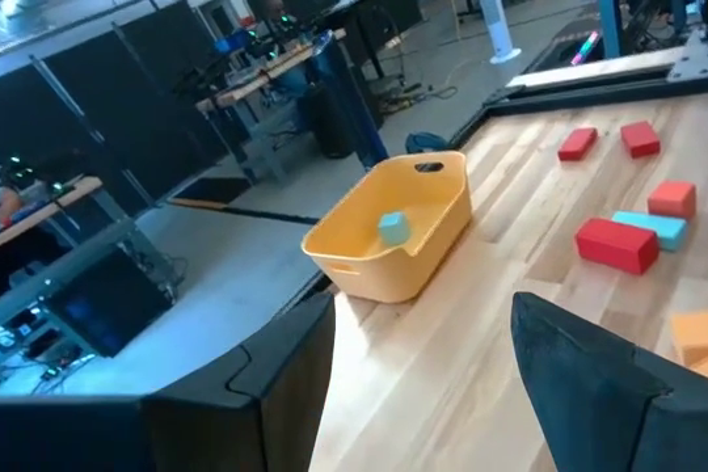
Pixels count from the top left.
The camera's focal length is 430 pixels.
1. Set down on a tray, which would leave more free space on it, the orange-red block seen at (618,244) or the yellow bin seen at (414,184)?
the orange-red block
2. Scanning the picture left to right like English text, which would you reach first, the blue block seen at (668,227) or the teal cube seen at (393,228)?
the teal cube
3. Which side, left or right, should the arm veer to avoid clipping the orange-red block seen at (618,244)?
left
4. Pulled directly away from the camera, would the blue block seen at (668,227) lead the way ahead of the teal cube seen at (393,228)?
no
5. When shrinking the frame from the right edge only, which survives the crop longest, the teal cube seen at (393,228) or the blue block seen at (668,227)?
the teal cube
6. With only a small cloth at hand, which would be harder to cover completely, the orange-red block seen at (618,244) or the yellow bin seen at (414,184)?
the yellow bin
